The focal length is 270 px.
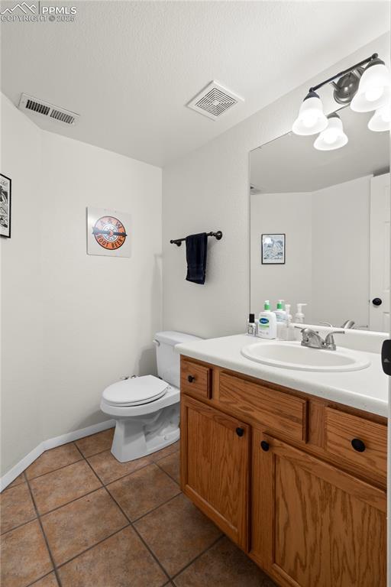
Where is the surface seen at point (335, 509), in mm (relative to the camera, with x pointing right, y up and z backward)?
(410, -631, -801)

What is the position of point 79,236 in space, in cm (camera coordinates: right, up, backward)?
(-90, 44, -211)

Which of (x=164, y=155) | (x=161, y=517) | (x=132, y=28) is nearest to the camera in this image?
(x=132, y=28)

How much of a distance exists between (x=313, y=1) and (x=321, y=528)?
6.12ft

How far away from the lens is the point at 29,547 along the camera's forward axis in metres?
1.23

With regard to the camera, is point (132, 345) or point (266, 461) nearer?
point (266, 461)

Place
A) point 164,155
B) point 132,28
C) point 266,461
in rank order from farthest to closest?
point 164,155, point 132,28, point 266,461

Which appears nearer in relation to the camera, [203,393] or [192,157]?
[203,393]

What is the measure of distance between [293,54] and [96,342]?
2.18m

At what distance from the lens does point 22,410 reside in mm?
1766

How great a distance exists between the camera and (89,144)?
2127 mm

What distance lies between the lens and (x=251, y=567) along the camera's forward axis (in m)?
1.15

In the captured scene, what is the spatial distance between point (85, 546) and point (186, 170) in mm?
2441

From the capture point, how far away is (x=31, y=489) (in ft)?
5.21

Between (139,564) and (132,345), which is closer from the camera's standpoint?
(139,564)

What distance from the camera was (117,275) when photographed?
7.61 feet

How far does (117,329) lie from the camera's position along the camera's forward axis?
232 centimetres

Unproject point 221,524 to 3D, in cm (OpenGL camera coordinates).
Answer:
(11, -99, -117)

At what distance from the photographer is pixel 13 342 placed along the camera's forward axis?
1.68 meters

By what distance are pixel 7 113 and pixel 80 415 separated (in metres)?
2.08

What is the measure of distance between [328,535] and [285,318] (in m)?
0.94

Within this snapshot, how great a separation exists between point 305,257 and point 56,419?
205 centimetres

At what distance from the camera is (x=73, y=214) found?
2.08 meters
